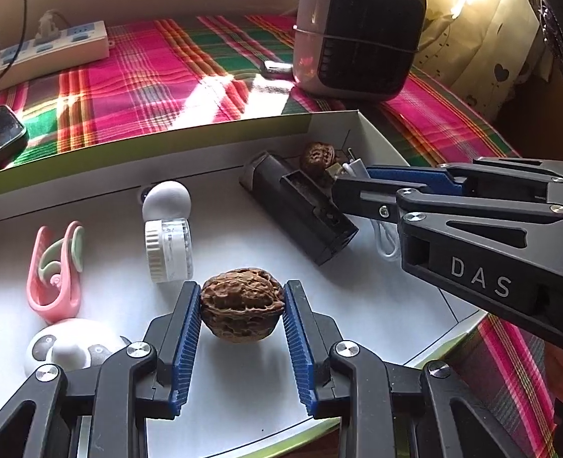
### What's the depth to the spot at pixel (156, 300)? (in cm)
12.8

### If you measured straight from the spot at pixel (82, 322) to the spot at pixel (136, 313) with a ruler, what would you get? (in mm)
26

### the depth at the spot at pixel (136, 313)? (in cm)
12.2

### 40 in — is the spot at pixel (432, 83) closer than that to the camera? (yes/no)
Yes

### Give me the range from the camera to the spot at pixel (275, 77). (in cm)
27.0

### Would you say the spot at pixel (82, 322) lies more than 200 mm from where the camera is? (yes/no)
No

